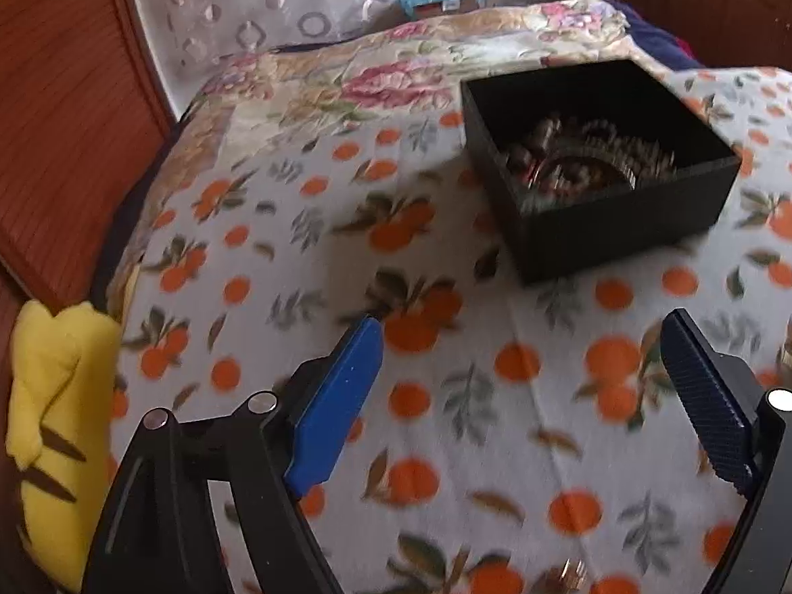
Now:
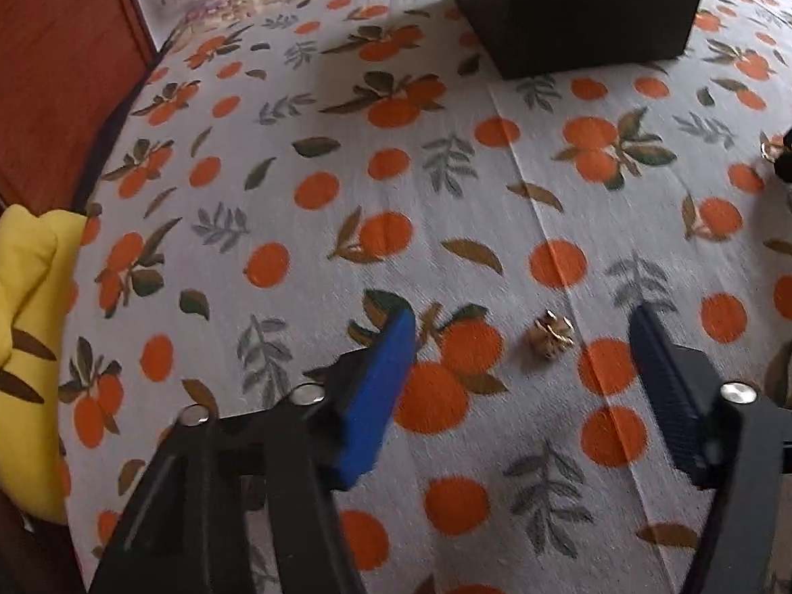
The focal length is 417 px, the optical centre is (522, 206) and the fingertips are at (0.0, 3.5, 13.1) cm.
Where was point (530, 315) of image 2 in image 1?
[548, 559]
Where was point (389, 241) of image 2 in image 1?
[417, 488]
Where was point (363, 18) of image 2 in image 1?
[372, 180]
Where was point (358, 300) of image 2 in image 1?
[393, 540]
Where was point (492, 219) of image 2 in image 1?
[514, 469]
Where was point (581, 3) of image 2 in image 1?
[607, 212]
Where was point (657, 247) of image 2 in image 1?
[669, 486]
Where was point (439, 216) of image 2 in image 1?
[463, 465]
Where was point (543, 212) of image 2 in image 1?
[562, 459]
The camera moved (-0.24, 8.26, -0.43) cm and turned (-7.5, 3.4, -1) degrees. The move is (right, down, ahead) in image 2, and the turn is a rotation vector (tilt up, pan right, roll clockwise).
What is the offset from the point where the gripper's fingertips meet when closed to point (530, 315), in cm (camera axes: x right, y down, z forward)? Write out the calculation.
In image 1: (548, 559)
Lens distortion: too large to triangulate
Estimated depth ≈ 13.9 cm
Right of the camera = (x − centre x) × depth / focal length = (530 − 522) × 13.9 / 417 = 0.3 cm
Down from the camera = (y − centre y) × depth / focal length = (315 − 206) × 13.9 / 417 = 3.6 cm
Offset = (right, down, depth) − fingertips = (0.3, 3.6, 13.9) − (0.0, 3.5, 13.1) = (0.3, 0.1, 0.8) cm
Between the fingers? maybe
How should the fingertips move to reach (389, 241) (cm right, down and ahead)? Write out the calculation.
In image 1: (417, 488)
Lens distortion: too large to triangulate
Estimated depth ≈ 15.4 cm
Right of the camera ≈ -5.1 cm
Down from the camera ≈ 1.4 cm
Offset = (right, down, depth) − fingertips = (-5.1, 1.4, 15.4) − (0.0, 3.5, 13.1) = (-5.1, -2.1, 2.3) cm
Between the fingers? no
